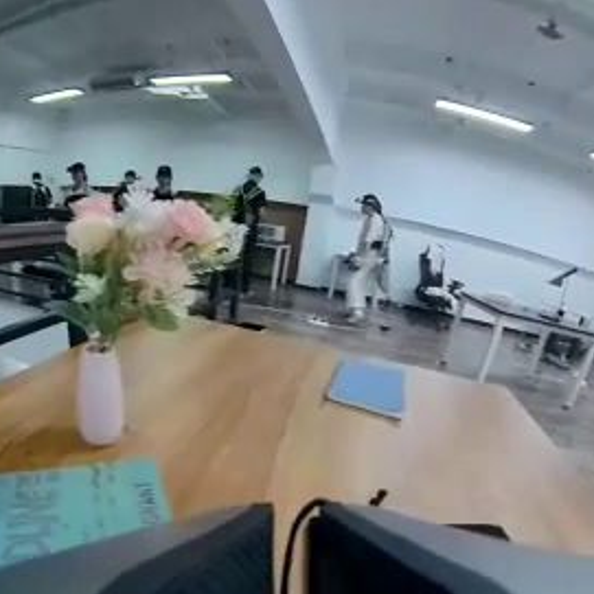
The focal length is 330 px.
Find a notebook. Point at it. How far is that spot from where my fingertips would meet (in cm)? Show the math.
Where the fingertips would meet: at (320, 498), depth ≈ 11.0 cm
Notebook: at (362, 384), depth ≈ 65.8 cm
Forward = object depth − fingertip depth = 65.8 − 11.0 = 54.8 cm
Right of the fingertips ≈ 12.3 cm
Down from the fingertips ≈ 2.4 cm
Straight-line distance = √(forward² + right² + down²) = √(54.8² + 12.3² + 2.4²) = 56.2 cm
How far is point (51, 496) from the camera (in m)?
0.241
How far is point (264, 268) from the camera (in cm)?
497.2
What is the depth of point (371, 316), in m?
4.267
